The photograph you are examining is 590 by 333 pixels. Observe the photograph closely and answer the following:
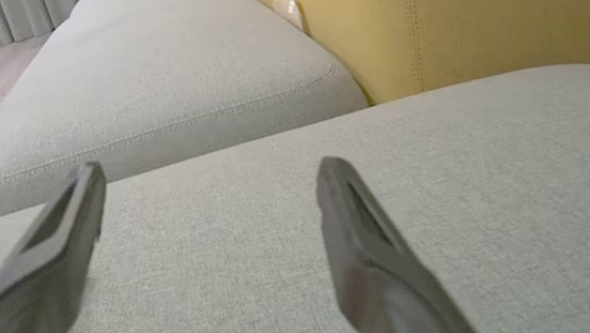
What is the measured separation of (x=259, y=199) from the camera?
14.11 inches

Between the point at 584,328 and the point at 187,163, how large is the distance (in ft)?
1.021

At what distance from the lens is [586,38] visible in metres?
0.641

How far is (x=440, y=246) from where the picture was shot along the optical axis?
0.289 m

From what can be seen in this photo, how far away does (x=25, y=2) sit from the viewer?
338.2cm

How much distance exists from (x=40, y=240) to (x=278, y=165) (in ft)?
1.057

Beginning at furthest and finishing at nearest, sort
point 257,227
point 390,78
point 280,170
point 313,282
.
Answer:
point 390,78 → point 280,170 → point 257,227 → point 313,282

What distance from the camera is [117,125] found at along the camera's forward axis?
0.637m

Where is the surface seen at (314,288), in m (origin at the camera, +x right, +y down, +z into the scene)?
(0.009, 0.061, 0.274)

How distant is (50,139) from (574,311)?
0.584m

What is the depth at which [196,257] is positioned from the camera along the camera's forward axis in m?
0.310

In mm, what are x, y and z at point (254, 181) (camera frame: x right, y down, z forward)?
(-30, 11, 386)

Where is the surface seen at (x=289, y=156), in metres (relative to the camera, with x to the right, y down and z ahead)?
(-0.005, -0.008, 0.416)

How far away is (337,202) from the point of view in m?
0.097

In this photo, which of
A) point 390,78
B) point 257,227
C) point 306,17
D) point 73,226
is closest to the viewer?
point 73,226

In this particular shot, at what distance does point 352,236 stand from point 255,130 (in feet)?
1.847

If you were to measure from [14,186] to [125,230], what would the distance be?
1.106 ft

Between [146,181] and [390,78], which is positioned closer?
[146,181]

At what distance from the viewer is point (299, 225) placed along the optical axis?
0.323 m

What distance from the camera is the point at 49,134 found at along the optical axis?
0.642 meters

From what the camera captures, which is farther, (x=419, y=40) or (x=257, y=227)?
(x=419, y=40)

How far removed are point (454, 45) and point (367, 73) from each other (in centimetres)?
13.0

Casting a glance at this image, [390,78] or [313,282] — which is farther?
[390,78]
